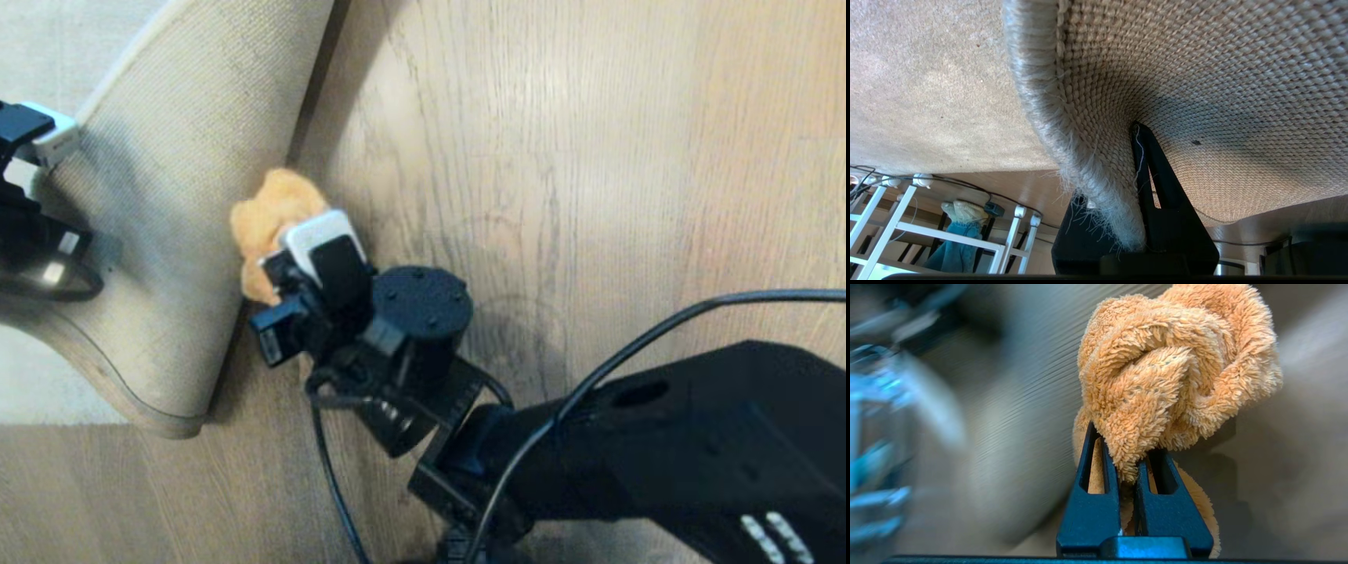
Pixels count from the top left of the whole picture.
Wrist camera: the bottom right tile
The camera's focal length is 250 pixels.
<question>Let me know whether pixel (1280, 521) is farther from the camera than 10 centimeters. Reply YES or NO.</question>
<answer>YES</answer>
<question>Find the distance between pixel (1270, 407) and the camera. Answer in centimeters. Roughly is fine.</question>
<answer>20 centimeters</answer>
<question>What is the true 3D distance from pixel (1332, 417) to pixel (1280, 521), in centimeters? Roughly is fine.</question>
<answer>9 centimeters</answer>
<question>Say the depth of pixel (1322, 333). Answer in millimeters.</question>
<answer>180 millimeters</answer>
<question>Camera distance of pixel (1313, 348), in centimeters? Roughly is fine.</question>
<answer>18 centimeters</answer>
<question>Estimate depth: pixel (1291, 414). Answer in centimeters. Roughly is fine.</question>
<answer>19 centimeters</answer>
